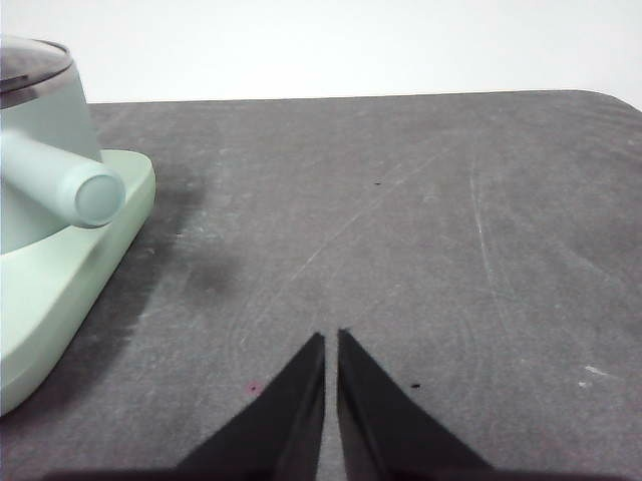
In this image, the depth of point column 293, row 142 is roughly 54.3 centimetres.
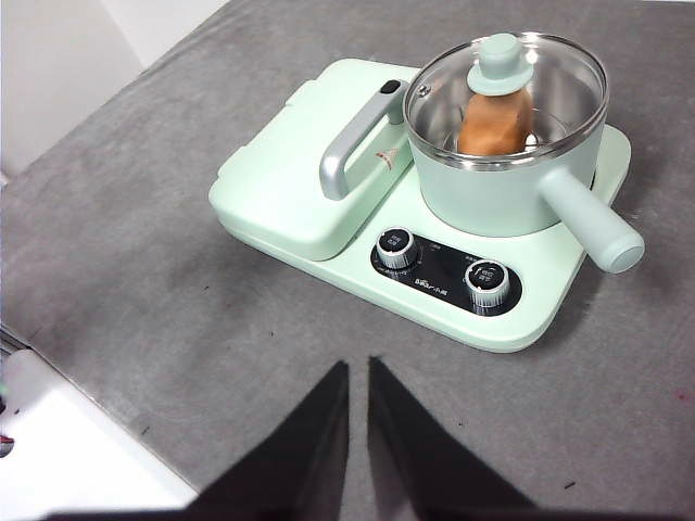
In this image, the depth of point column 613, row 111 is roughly 54.9 centimetres.
